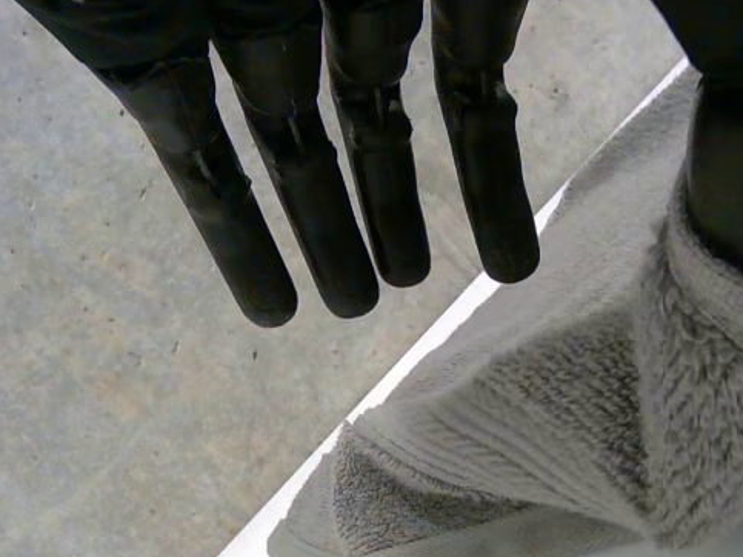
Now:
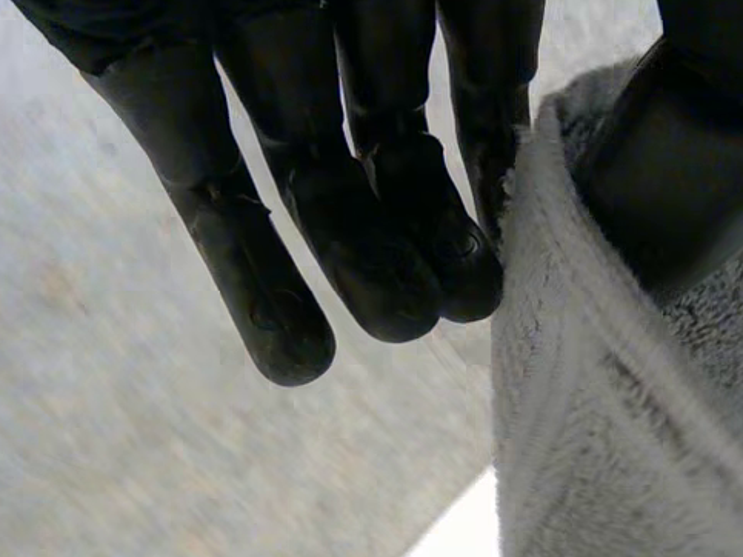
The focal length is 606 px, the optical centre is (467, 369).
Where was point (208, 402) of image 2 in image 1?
[113, 242]
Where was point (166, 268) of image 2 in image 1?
[42, 86]
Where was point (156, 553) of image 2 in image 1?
[73, 407]
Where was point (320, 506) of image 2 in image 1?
[255, 356]
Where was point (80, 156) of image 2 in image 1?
out of view
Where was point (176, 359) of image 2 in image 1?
[69, 194]
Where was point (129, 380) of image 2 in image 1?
[17, 219]
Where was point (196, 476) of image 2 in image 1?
[108, 324]
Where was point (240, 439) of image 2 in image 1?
[155, 283]
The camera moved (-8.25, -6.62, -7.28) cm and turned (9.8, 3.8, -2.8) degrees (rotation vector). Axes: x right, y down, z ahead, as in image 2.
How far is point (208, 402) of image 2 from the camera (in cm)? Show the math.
In image 1: (113, 242)
Lens distortion: small
Without the rotation = (113, 242) rotated by (-9.8, -3.8, 2.8) degrees = (70, 326)
Disparity in x = 70 - 208 = -138 px
Pixels from centre = 70 - 467 = -397 px
Depth = (focal length × move right - pixels from centre × move ahead) / disparity = (606 × (-8.25) - (-397) × (-7.28)) / (-138) = (-4999.5 - 2890.16) / (-138) = -7889.66 / (-138) = 57.2 cm
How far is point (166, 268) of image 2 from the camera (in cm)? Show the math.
In image 1: (42, 86)
Lens distortion: small
Without the rotation = (42, 86) rotated by (-9.8, -3.8, 2.8) degrees = (22, 173)
Disparity in x = 22 - 166 = -144 px
Pixels from centre = 22 - 467 = -445 px
Depth = (focal length × move right - pixels from centre × move ahead) / disparity = (606 × (-8.25) - (-445) × (-7.28)) / (-144) = (-4999.5 - 3239.6) / (-144) = -8239.1 / (-144) = 57.2 cm
